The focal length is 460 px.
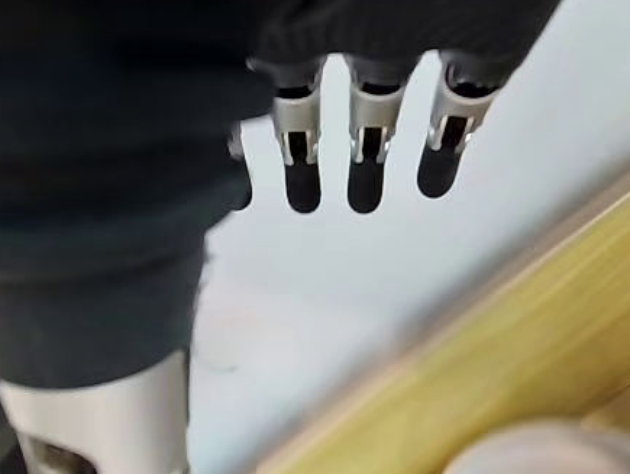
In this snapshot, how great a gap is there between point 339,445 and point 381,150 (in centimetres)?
12.3

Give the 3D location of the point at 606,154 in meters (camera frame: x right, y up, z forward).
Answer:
(0.105, 0.029, 0.179)

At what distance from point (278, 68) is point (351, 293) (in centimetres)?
11.1

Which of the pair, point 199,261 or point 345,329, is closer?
point 199,261

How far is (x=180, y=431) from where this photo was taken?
7.0cm

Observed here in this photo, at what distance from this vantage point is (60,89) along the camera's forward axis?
42 millimetres

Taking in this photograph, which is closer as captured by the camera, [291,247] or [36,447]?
[36,447]

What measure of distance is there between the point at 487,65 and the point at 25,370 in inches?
3.42

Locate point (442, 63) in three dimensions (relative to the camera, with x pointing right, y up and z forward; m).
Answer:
(0.024, 0.033, 0.096)

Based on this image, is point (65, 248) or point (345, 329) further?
point (345, 329)

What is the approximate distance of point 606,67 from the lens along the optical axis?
0.17m

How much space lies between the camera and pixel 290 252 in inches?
6.62

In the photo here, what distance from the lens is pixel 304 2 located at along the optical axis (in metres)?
0.06

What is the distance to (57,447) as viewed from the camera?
6.1cm

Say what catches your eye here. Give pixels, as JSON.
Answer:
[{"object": "shoe rack", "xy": [535, 316]}]

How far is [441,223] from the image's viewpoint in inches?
6.88

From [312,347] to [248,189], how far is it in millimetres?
121

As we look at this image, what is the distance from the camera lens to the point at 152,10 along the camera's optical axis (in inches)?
1.77
